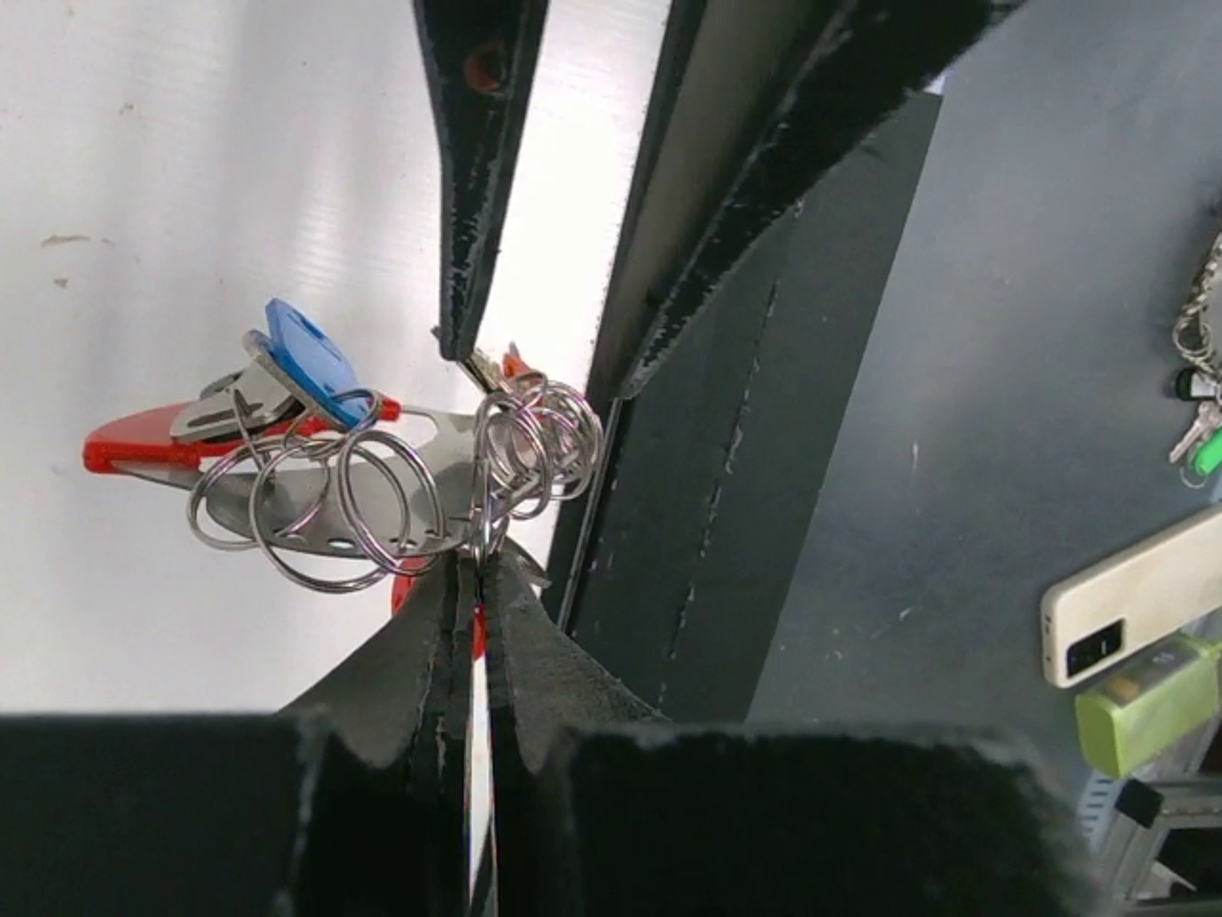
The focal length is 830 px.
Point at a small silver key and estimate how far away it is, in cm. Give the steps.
Pixel: (1213, 415)
Edges: (1169, 455), (1219, 405)
Apparent size = √((1219 - 1169)² + (455 - 405)²) = 71 px
Real size ≈ 4.6 cm
Depth = focal length × real size / apparent size = 830 × 4.6 / 71 = 53.8 cm
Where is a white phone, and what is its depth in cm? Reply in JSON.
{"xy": [1167, 581], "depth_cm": 57.3}
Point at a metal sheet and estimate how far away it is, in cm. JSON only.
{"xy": [10, 191], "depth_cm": 31.1}
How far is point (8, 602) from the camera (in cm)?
35.2
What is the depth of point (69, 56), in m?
0.304
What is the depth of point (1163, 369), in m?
0.526
